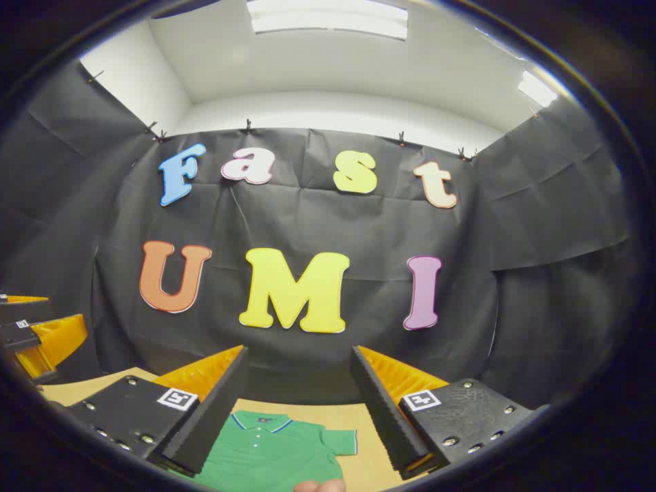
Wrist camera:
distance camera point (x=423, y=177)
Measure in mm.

The depth is 1001 millimetres.

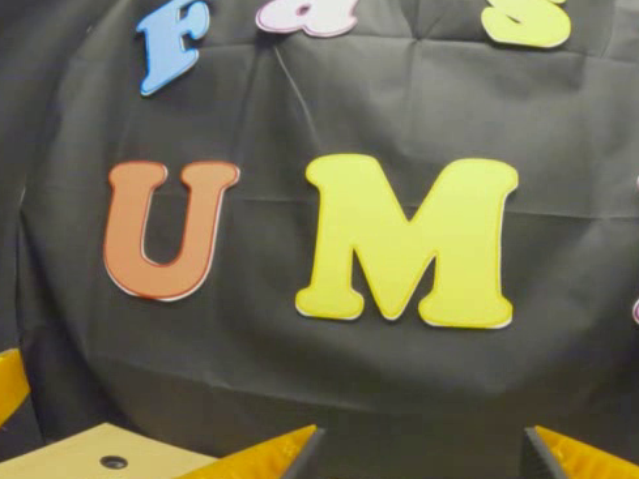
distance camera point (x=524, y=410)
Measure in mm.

The depth is 565 millimetres.

